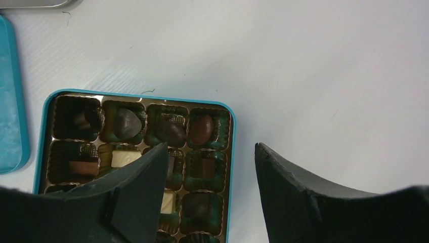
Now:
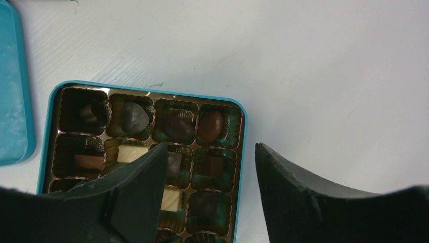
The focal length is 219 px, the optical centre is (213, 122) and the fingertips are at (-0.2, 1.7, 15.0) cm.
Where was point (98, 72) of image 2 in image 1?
[91, 80]
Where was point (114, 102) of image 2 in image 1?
[107, 109]
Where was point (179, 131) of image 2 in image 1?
[171, 135]
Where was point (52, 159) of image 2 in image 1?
[47, 166]
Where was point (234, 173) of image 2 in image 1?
[225, 174]
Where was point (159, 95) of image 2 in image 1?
[150, 101]
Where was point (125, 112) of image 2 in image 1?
[118, 118]
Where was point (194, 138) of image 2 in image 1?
[185, 141]
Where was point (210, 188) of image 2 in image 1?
[202, 189]
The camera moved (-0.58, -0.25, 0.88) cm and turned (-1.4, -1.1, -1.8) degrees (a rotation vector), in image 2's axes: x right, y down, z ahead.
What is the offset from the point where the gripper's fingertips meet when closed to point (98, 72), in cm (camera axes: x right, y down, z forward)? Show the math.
In image 1: (91, 80)
Lens distortion: small
With the camera's turn undone = (91, 80) rotated by (1.4, 1.1, 1.8) degrees = (97, 71)
Disparity in x = 97 - 98 = -1 px, too small to triangulate
Estimated depth: about 25.2 cm
Right of the camera = (x - centre x) * depth / focal length = (98 - 213) * 25.2 / 219 = -13.2 cm
Down from the camera = (y - centre y) * depth / focal length = (72 - 122) * 25.2 / 219 = -5.8 cm
Offset = (right, down, depth) - fingertips = (-13.2, -5.8, 25.2) - (-0.2, 1.7, 15.0) = (-13.0, -7.5, 10.2) cm
Between the fingers? no
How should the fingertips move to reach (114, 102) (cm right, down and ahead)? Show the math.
In image 1: (107, 109)
Lens distortion: small
With the camera's turn undone = (107, 109) rotated by (1.4, 1.1, 1.8) degrees = (112, 101)
Disparity in x = 112 - 114 = -2 px, too small to triangulate
Estimated depth: about 20.9 cm
Right of the camera = (x - centre x) * depth / focal length = (114 - 213) * 20.9 / 219 = -9.4 cm
Down from the camera = (y - centre y) * depth / focal length = (102 - 122) * 20.9 / 219 = -1.9 cm
Offset = (right, down, depth) - fingertips = (-9.4, -1.9, 20.9) - (-0.2, 1.7, 15.0) = (-9.2, -3.6, 5.9) cm
Between the fingers? no
